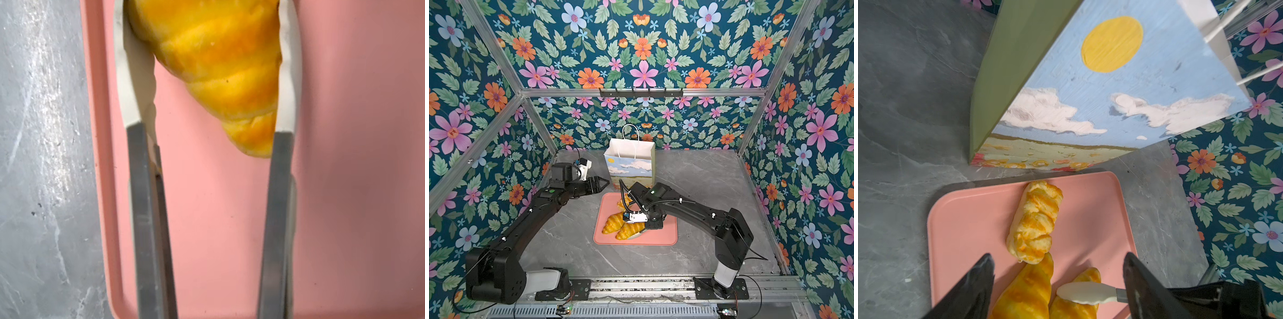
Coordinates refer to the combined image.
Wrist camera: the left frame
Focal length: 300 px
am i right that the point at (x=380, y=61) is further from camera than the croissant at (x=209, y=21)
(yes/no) Yes
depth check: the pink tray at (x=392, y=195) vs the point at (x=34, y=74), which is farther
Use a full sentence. Given the pink tray at (x=392, y=195) and the point at (x=34, y=74), the farther one from the lens is the pink tray at (x=392, y=195).
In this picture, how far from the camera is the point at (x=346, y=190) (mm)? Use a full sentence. From the viewpoint of this photo, the point at (x=346, y=190) is 210 millimetres away.
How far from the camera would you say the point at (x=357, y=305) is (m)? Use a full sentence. Measured from the camera, the point at (x=357, y=305) is 0.247 metres away.
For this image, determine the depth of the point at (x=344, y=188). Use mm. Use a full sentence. Measured from the camera, the point at (x=344, y=188) is 210 millimetres away.
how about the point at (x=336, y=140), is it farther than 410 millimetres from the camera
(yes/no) No
